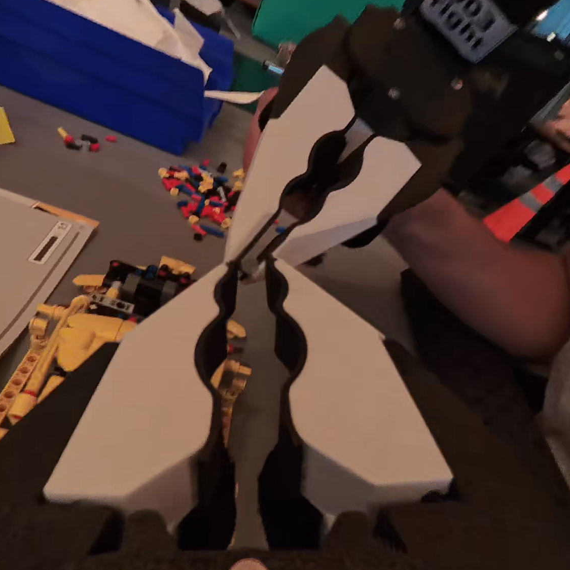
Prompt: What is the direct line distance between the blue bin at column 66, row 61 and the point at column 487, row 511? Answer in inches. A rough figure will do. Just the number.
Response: 20

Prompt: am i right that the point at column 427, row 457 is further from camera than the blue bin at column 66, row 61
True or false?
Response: False.

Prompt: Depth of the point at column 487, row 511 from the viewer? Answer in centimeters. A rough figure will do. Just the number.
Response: 6

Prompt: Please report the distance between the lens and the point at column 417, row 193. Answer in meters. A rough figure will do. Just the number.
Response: 0.19

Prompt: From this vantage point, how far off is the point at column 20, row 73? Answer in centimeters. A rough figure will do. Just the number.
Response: 43

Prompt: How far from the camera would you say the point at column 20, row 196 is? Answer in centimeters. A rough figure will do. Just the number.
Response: 32

